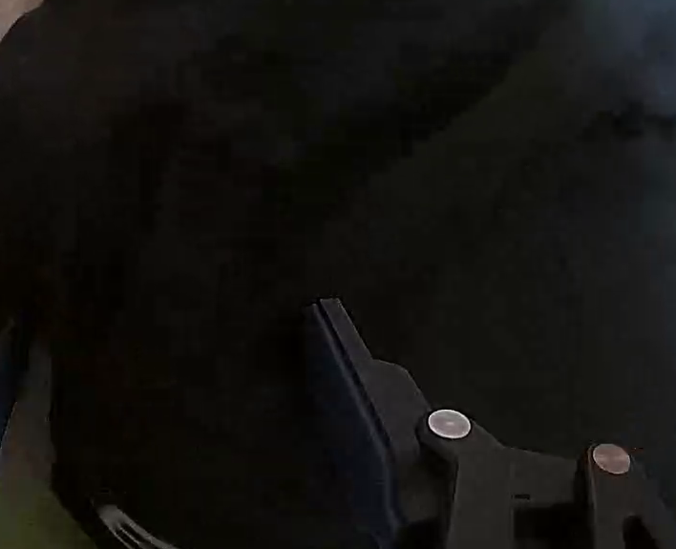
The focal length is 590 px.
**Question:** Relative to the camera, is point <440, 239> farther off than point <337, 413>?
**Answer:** yes

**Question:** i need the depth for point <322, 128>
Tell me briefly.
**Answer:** Roughly 149 millimeters.

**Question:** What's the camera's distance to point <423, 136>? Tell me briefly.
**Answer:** 168 millimeters from the camera.

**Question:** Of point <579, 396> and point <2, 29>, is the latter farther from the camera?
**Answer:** no

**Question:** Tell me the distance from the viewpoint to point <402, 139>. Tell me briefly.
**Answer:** The depth is 164 millimeters.

